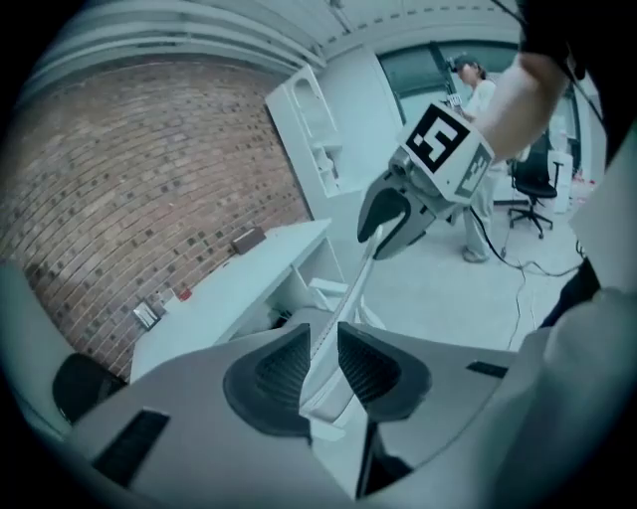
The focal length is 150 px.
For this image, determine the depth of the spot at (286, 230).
97.2 cm
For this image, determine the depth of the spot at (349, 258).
169.8 cm
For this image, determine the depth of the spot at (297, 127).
107.9 cm
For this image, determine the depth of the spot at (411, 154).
13.2 cm
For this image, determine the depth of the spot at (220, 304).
48.3 cm
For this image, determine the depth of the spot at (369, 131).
165.9 cm
